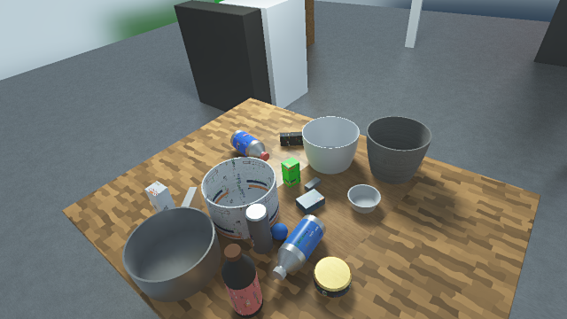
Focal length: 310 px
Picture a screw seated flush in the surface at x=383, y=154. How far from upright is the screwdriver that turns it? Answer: 84 deg
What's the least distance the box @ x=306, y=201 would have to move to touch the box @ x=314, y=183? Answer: 15mm
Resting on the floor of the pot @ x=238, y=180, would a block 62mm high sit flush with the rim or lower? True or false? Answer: true
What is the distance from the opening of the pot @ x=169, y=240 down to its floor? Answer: 87mm
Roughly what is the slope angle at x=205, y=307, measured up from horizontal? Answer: 0 deg
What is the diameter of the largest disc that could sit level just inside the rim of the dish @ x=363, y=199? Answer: 82mm
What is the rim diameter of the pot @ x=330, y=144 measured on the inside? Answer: 174mm
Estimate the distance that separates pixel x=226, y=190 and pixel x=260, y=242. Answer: 253mm
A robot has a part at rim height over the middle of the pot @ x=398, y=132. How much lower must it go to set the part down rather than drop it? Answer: 140mm
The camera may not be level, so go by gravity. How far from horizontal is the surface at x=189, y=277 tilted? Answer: 90 deg
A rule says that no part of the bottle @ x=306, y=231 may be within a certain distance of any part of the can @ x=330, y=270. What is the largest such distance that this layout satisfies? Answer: 24mm
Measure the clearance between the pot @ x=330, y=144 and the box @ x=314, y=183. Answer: 34mm
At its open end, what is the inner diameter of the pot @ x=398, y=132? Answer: 170mm
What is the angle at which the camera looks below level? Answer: 39 deg
